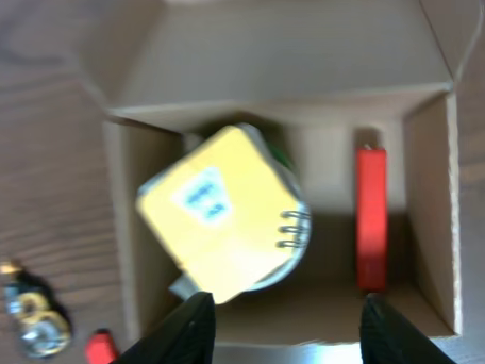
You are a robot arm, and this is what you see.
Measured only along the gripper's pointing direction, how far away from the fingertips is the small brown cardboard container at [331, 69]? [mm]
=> 126 millimeters
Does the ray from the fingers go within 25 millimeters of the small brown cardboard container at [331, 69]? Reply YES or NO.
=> NO
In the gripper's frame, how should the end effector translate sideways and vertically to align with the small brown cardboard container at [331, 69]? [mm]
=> right by 26 millimeters and up by 48 millimeters
